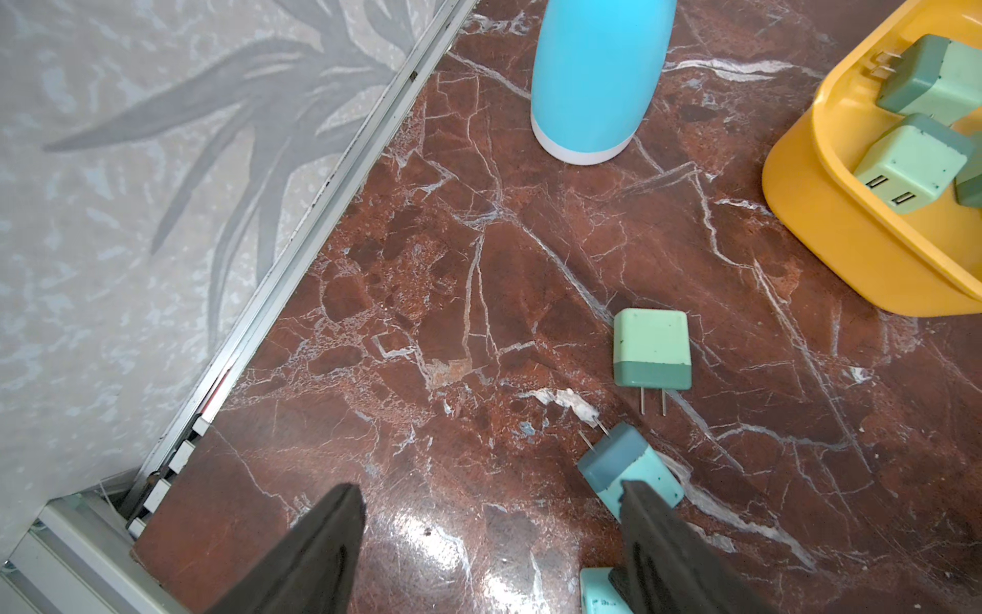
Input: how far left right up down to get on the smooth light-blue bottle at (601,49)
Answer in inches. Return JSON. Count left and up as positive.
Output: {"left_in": -2.4, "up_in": 4.7}
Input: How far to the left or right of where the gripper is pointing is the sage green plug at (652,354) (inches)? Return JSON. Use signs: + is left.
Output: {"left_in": -4.0}
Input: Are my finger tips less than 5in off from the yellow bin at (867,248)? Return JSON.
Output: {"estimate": false}
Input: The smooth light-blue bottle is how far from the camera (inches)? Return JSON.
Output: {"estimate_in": 7.2}
